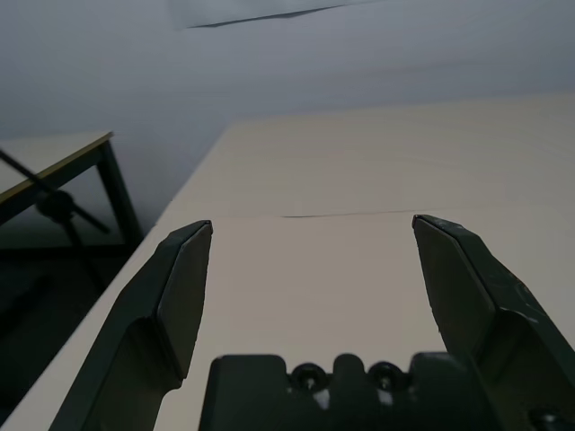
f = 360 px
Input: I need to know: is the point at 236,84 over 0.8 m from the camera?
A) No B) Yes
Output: B
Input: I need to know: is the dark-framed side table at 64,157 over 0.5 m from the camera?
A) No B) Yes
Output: B
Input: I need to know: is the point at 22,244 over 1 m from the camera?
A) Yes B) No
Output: A
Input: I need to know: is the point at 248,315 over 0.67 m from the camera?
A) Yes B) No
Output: B
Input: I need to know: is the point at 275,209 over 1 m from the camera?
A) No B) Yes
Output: A
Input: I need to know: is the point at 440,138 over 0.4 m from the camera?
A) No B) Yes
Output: B
